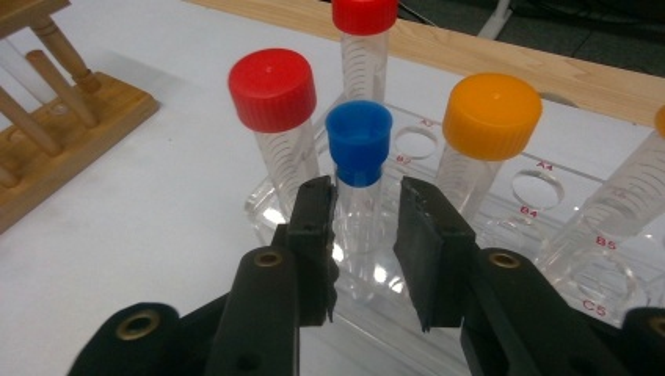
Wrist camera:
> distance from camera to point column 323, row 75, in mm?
Roughly 285 millimeters.
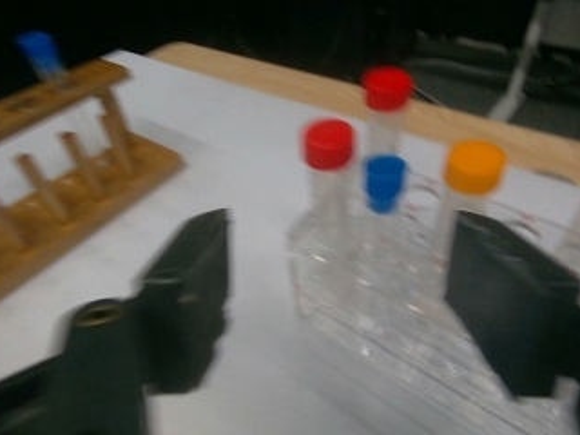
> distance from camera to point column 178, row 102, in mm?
Roughly 437 millimeters.
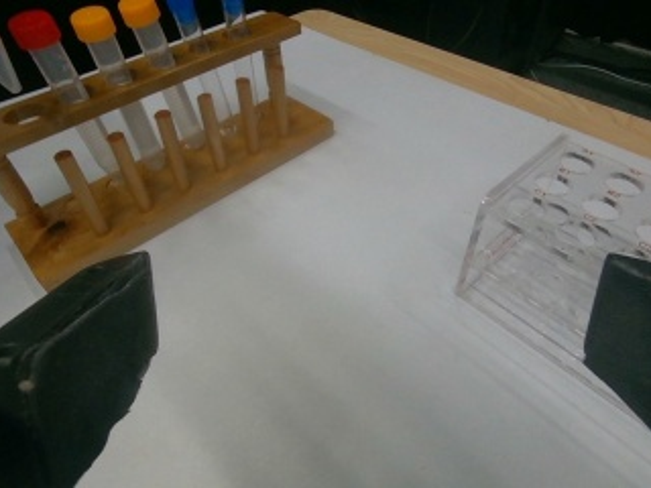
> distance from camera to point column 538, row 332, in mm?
Roughly 235 millimeters.
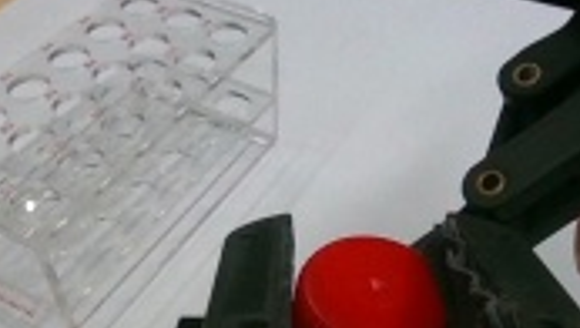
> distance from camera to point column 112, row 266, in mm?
Roughly 308 millimeters.
